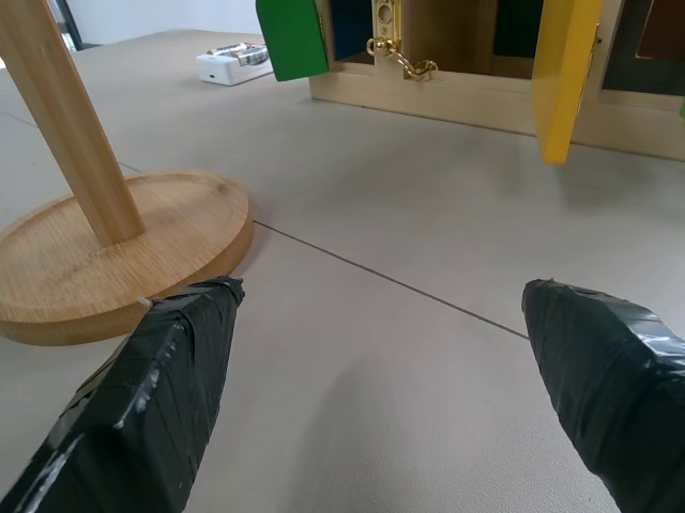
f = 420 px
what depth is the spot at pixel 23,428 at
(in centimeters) ~13.9 cm
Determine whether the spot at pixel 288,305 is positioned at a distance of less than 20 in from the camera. yes
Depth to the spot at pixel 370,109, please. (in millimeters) ~357 mm
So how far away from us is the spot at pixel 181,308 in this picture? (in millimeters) ~76 mm
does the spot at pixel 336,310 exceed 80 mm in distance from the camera yes
